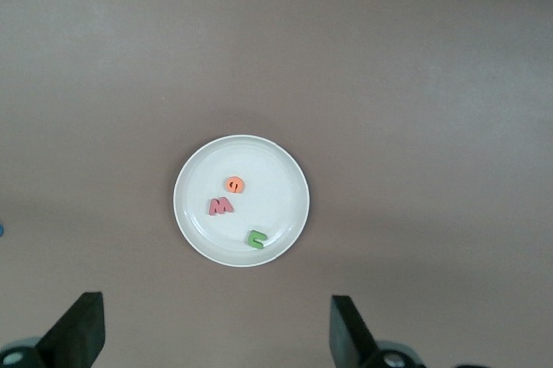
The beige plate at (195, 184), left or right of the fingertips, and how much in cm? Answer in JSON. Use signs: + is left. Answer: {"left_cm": 6.1}
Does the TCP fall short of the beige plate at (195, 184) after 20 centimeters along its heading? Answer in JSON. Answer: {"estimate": true}
